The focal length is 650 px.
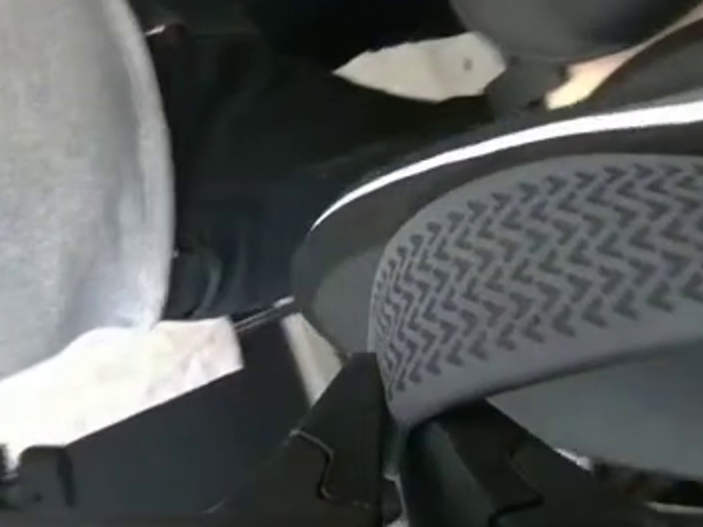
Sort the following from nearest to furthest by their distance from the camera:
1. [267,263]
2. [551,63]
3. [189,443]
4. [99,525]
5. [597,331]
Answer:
[99,525], [597,331], [551,63], [267,263], [189,443]

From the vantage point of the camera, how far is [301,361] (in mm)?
2264

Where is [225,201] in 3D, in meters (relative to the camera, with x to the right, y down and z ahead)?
(-0.117, -0.057, 0.592)

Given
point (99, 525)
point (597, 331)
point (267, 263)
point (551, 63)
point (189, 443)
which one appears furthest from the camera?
point (189, 443)

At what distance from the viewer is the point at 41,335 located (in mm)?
515

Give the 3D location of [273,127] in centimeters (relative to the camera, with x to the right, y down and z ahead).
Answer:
(-7.5, -12.9, 61.4)

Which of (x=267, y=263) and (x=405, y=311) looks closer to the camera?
(x=405, y=311)

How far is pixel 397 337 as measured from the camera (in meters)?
0.095

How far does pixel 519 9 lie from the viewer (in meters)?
0.338

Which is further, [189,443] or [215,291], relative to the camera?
[189,443]

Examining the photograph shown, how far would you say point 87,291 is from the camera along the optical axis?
0.532 meters

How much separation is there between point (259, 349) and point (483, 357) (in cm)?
218.9

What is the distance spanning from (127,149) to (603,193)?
0.488 metres

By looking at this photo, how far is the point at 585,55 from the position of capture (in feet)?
1.092

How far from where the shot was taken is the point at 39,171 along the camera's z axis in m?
0.474

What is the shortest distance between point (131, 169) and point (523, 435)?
1.657 feet

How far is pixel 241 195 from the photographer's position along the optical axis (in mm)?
600

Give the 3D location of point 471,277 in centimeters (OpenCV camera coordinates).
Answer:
(1.7, 0.2, 9.2)

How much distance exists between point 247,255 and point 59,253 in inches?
7.17

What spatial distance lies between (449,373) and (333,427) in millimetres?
19

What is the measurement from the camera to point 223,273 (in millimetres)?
622

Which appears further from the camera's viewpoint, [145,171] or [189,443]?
[189,443]

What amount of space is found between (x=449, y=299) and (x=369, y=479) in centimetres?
3.5
